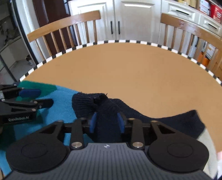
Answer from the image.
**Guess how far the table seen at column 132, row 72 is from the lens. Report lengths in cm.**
23.1 centimetres

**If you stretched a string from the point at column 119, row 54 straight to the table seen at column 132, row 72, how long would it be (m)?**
0.087 metres

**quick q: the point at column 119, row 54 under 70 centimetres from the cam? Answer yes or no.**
yes

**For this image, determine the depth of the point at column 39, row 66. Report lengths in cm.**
30.2 centimetres

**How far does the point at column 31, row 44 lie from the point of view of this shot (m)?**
1.310 metres

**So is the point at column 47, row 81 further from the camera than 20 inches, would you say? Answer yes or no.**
no

